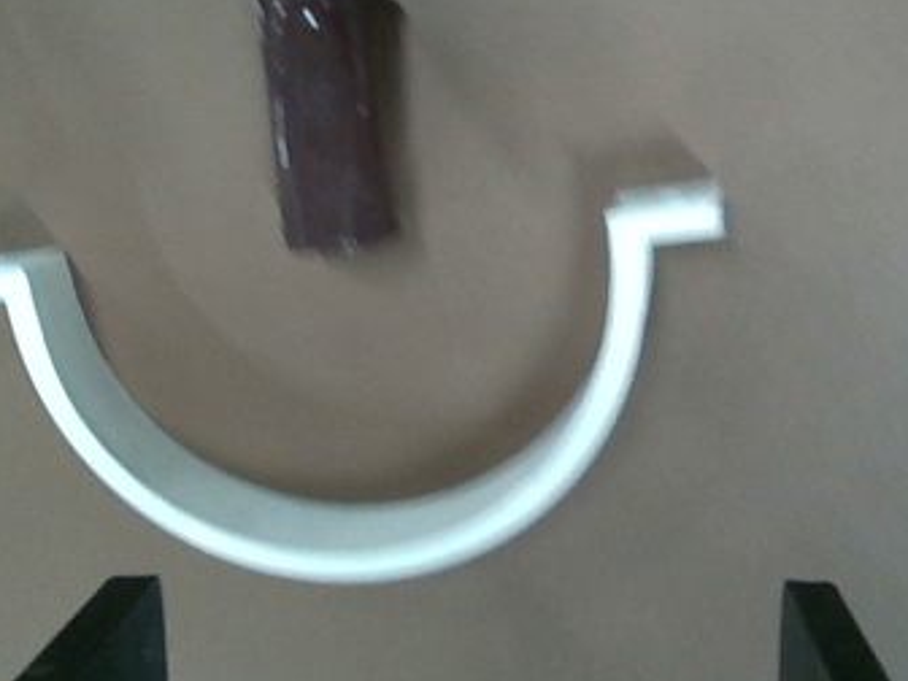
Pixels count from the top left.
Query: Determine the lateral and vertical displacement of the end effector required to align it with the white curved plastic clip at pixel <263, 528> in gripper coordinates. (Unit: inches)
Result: 2.5 inches to the left and 1.0 inches down
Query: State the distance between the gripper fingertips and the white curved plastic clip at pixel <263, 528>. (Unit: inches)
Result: 5.2 inches
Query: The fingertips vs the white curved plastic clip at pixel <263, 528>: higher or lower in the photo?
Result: lower
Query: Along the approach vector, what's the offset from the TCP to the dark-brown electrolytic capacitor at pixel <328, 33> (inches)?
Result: 3.3 inches
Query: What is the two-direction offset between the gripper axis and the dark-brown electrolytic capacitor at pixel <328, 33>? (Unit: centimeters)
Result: 3.8 centimeters to the left and 10.3 centimeters up
